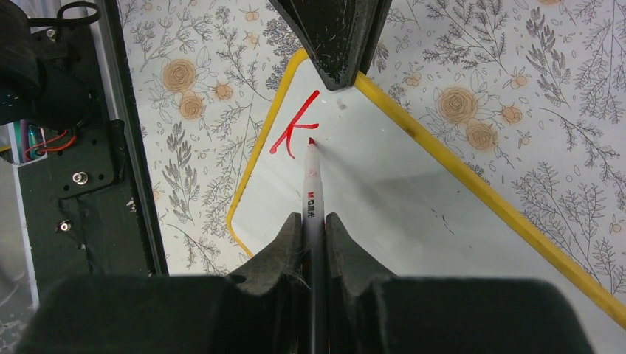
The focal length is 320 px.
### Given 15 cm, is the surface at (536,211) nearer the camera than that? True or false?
False

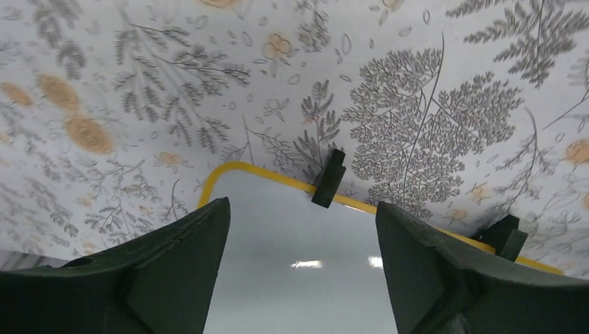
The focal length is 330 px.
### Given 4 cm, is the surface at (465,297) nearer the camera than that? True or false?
False

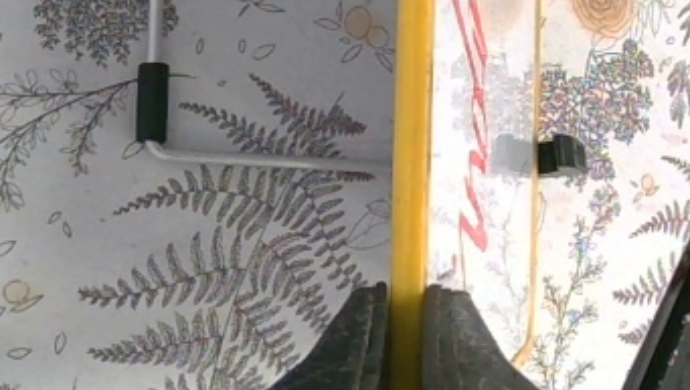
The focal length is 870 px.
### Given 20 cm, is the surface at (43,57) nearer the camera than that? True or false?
False

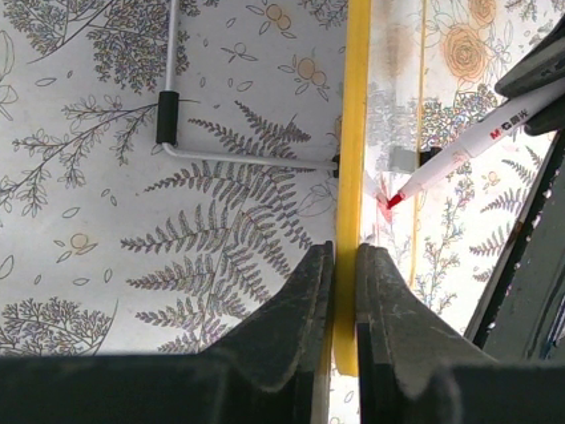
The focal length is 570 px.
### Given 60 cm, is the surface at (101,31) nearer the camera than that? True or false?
True

